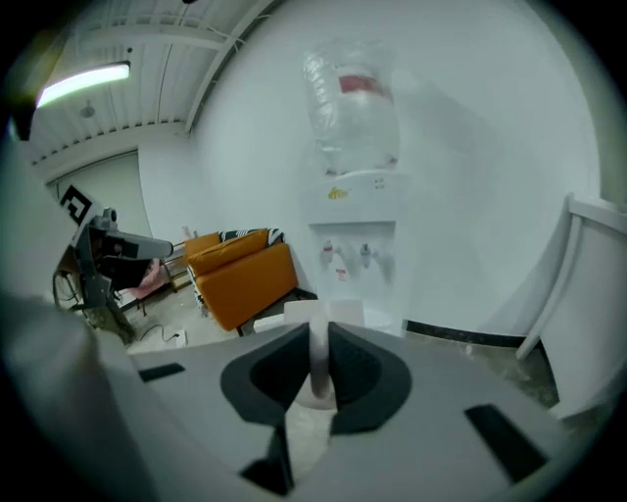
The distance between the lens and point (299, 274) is 47.5 inches.
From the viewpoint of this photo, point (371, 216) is 12.0 inches away.
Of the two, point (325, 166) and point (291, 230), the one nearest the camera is point (325, 166).
